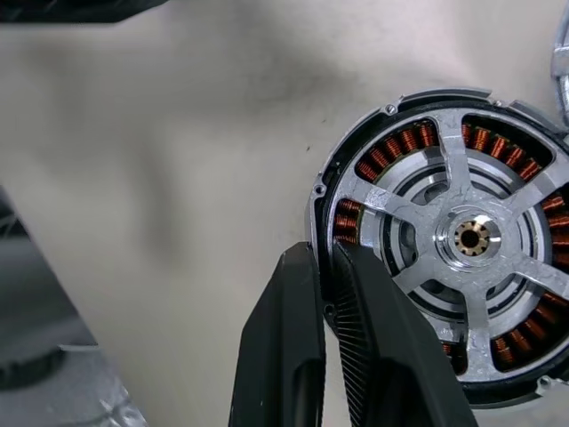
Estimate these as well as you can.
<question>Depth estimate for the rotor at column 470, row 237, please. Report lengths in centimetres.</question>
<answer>9.0 centimetres</answer>
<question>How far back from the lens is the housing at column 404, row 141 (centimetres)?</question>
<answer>9.8 centimetres</answer>
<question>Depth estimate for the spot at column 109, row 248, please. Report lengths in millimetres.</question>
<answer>133 millimetres</answer>
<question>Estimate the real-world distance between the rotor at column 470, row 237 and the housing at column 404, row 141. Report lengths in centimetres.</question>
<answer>3.1 centimetres</answer>
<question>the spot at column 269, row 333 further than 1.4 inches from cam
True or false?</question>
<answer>true</answer>
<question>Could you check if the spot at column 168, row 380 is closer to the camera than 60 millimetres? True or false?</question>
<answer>false</answer>
